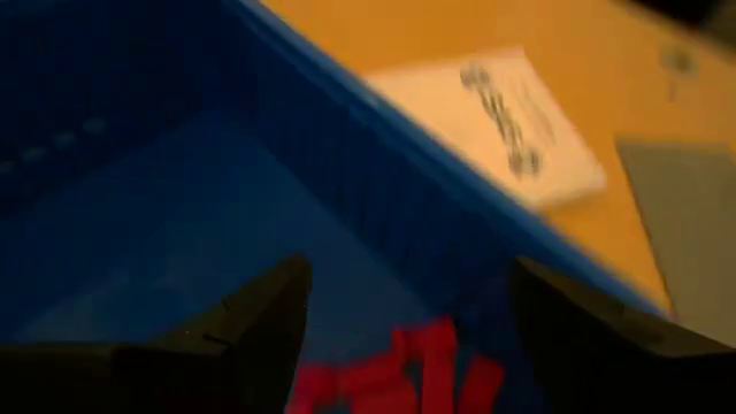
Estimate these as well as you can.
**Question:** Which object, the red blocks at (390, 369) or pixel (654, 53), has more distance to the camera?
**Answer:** Pixel (654, 53).

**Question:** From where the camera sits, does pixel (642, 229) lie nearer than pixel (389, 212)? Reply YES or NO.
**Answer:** NO

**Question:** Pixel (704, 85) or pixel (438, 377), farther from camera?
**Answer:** Pixel (704, 85) sits farther back.

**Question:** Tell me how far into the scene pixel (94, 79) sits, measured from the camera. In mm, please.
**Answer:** 373 mm, roughly.

